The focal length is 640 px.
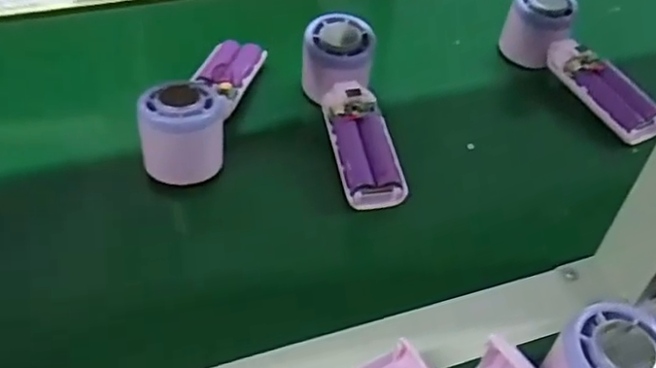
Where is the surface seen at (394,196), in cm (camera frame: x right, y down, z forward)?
(4.6, 0.9, 45.0)

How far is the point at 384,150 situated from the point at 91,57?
1.903ft

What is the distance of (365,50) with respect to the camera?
1.647 feet

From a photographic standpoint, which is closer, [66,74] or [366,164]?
[366,164]

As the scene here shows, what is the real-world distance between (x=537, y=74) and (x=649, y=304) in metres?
0.248

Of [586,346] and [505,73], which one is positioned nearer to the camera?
[586,346]

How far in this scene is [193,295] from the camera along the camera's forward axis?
64.0 centimetres

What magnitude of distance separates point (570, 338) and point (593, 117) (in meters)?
0.259

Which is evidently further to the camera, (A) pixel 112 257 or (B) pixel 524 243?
(A) pixel 112 257

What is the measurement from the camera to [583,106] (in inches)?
21.08

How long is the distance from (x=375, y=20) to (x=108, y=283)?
15.72 inches

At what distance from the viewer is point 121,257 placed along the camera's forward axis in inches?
24.72

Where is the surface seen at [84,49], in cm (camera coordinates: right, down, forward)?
(-33.3, -18.4, 87.9)

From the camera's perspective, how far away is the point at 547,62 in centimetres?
55.6

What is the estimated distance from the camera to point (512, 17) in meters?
0.566

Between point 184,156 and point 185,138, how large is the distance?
0.53 inches

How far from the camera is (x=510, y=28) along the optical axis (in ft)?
1.871

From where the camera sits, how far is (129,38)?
35.40 inches

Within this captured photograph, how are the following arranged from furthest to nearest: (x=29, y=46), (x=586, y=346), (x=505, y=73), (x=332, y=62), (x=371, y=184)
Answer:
(x=29, y=46) > (x=505, y=73) > (x=332, y=62) > (x=371, y=184) > (x=586, y=346)

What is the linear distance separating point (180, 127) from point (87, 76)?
54.2 centimetres

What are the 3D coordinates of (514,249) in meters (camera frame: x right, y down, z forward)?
(0.156, 0.054, 0.538)

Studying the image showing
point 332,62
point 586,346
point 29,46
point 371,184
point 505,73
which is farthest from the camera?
point 29,46

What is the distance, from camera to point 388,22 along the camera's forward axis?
0.728 m
